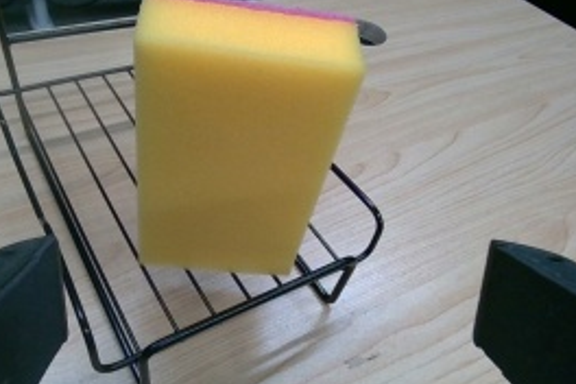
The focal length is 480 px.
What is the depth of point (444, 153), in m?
0.35
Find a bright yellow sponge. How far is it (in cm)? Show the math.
Pixel: (247, 134)
Endpoints: (137, 125), (334, 150)
Span in pixels = sqrt((334 - 137)**2 + (150 - 125)**2) = 199 px
Actual span ~ 6.6 cm
Distance from the camera = focal length * actual span / span in pixels = 480 * 6.6 / 199 = 15.9 cm
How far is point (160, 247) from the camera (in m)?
0.20
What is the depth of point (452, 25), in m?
0.48
